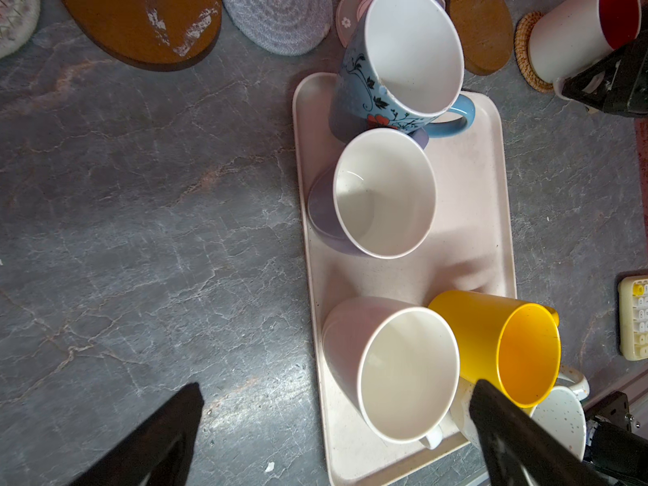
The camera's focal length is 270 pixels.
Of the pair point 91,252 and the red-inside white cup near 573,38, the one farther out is the red-inside white cup near 573,38.
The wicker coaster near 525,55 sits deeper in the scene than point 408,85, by 14 centimetres.
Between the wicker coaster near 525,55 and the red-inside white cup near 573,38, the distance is 6 centimetres.
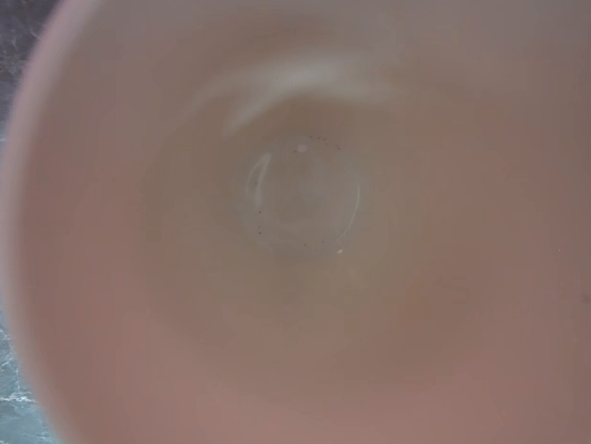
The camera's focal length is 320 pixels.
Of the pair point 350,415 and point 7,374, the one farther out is point 7,374.
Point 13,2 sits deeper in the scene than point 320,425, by 5 centimetres.
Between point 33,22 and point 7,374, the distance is 15 centimetres.
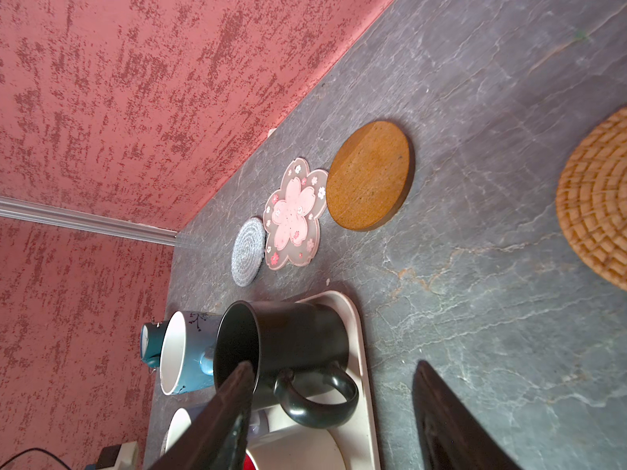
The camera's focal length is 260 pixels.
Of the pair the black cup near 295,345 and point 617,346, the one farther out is the black cup near 295,345.
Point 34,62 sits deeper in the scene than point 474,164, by 18 centimetres.
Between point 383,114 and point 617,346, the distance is 25 centimetres.
